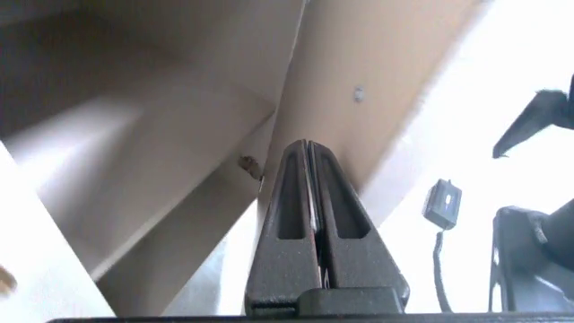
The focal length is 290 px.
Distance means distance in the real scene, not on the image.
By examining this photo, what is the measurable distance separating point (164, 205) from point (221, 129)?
156 millimetres

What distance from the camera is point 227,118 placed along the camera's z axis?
1.546 ft

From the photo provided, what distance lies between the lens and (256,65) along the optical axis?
0.48m

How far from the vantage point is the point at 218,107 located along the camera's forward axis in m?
0.49

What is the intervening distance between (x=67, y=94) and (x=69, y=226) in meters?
0.23

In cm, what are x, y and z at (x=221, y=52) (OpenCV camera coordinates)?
(-11.1, -19.2, 49.8)

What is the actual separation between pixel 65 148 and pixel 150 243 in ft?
0.90

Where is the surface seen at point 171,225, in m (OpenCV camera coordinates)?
(-0.241, 0.130, 0.612)

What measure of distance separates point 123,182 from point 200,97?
20.3cm

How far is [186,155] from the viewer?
403mm

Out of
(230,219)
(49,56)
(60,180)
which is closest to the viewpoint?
(60,180)

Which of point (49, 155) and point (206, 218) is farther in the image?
point (206, 218)

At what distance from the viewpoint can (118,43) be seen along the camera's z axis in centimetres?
54.6

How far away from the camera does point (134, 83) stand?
0.48m

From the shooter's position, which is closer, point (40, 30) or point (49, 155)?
point (49, 155)

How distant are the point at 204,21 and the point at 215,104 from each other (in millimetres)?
135

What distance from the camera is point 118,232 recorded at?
30.8 centimetres

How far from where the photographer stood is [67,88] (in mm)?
437

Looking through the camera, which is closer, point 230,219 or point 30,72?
point 30,72

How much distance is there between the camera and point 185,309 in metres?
0.62

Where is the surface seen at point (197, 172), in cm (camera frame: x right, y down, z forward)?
(-11.8, 1.1, 38.9)

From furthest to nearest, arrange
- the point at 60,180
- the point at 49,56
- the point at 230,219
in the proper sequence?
1. the point at 230,219
2. the point at 49,56
3. the point at 60,180

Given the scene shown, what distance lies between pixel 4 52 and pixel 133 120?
0.853 feet
